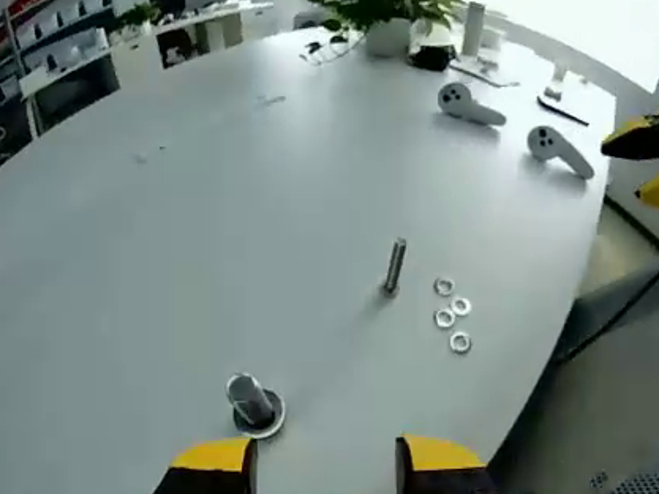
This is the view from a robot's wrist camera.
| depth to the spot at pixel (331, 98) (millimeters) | 603 |
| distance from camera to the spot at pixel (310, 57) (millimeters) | 841 |
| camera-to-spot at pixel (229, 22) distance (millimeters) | 2874 |
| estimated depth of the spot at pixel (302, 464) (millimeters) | 192 |
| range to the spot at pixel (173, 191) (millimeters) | 406 |
